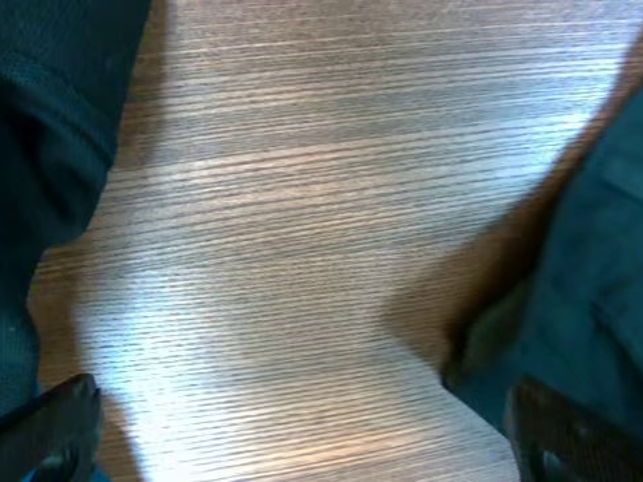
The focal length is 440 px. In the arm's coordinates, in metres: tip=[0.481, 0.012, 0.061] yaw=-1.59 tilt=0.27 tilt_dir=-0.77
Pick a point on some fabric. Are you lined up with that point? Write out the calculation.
Fabric: pixel (4, 72)
Spot straight below the gripper: (269, 283)
Error right in the image ≈ -0.061 m
Error up in the image ≈ 0.068 m
Image right, in the arm's axes = (cos(yaw), sin(yaw)) = (cos(-1.59), sin(-1.59)) = (-0.019, -1.000)
Image up, in the arm's axes = (-sin(yaw), cos(yaw)) = (1.000, -0.019)
Move = error right × image right + error up × image up = -0.061 × (-0.019, -1.000) + 0.068 × (1.000, -0.019) = (0.069, 0.060) m
Goal = tip + move = (0.481, 0.012) + (0.069, 0.060) = (0.550, 0.072) m
Length of the move = √(0.069² + 0.060²) = 0.091 m
Lined up (within 0.02 m)? 0.091 ≥ 0.02, so no
